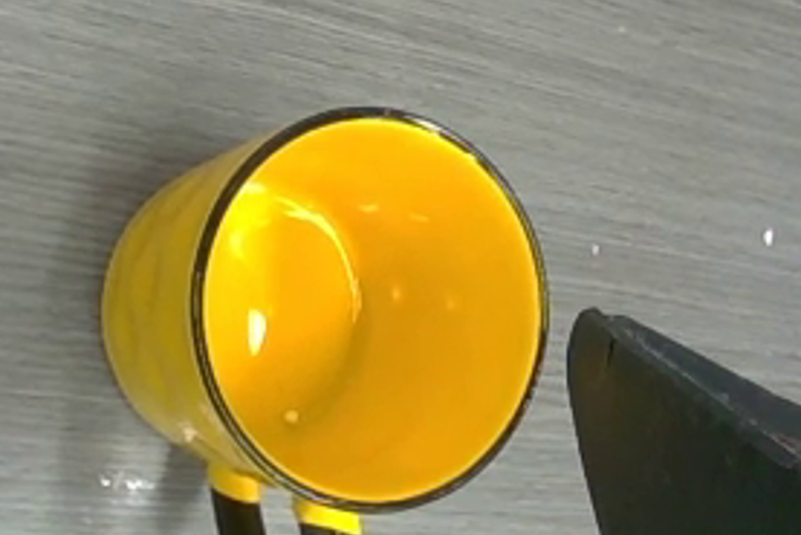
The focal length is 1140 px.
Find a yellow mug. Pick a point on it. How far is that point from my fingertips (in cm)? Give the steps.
Where the fingertips would meet: at (243, 345), depth ≈ 14.9 cm
Yellow mug: at (368, 302), depth ≈ 32.4 cm
Ahead = object depth − fingertip depth = 32.4 − 14.9 = 17.5 cm
Right of the fingertips ≈ 3.2 cm
Down from the fingertips ≈ 0.9 cm
Straight-line distance = √(ahead² + right² + down²) = √(17.5² + 3.2² + 0.9²) = 17.8 cm
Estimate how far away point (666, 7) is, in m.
0.401
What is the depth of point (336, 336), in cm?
32.7
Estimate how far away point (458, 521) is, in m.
0.347
